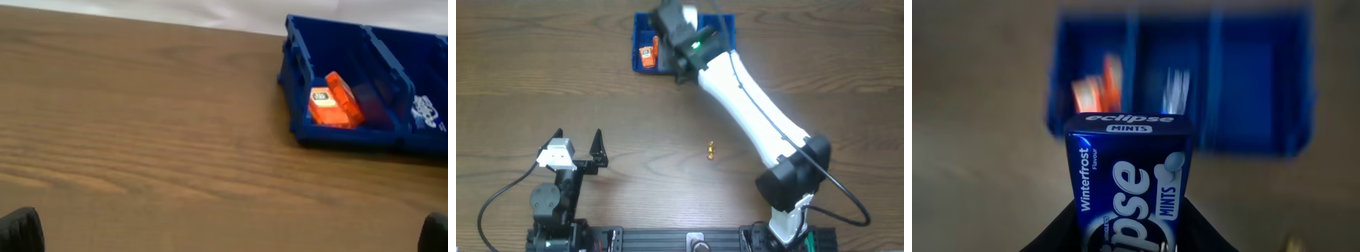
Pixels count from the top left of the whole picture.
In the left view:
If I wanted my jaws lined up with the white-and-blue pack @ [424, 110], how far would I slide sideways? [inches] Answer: From here, 7.9 inches right.
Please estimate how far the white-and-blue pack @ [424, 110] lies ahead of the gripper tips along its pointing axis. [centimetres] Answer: About 31.4 centimetres.
